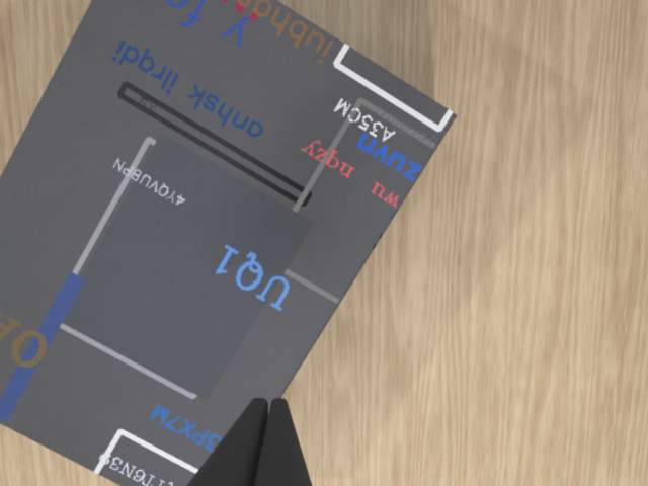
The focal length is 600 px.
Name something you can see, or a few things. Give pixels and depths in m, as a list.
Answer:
- book [189,224]: 0.206 m

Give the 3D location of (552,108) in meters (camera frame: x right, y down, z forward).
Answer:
(0.090, -0.053, 0.237)

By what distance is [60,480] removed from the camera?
258 millimetres

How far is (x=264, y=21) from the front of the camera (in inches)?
7.70

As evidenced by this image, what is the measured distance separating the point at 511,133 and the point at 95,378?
0.183 metres

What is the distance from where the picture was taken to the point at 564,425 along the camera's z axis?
0.855 ft

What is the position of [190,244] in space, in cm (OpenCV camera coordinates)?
(-4.6, 0.1, 20.7)

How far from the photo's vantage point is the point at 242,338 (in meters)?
0.213

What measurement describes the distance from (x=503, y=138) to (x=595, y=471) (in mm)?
152

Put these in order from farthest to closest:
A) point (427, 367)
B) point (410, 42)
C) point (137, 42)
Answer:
1. point (427, 367)
2. point (410, 42)
3. point (137, 42)

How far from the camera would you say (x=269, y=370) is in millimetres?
216

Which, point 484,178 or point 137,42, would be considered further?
point 484,178

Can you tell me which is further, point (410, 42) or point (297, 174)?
point (410, 42)

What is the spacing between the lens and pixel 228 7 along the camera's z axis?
0.638ft

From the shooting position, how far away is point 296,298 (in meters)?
0.211

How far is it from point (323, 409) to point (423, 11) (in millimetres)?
166

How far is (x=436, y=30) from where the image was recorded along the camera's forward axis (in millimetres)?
231

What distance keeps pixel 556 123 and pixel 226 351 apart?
6.12 inches
